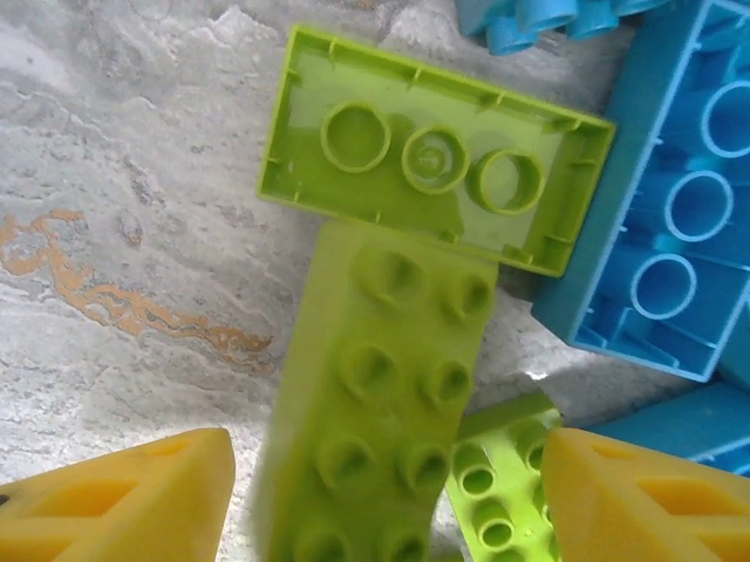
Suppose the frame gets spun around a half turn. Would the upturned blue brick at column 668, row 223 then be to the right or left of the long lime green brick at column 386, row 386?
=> left
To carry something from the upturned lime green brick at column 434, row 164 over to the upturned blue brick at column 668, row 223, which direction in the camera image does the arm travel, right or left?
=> right
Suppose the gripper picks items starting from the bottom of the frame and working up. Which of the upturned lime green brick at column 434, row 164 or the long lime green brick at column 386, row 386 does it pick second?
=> the upturned lime green brick
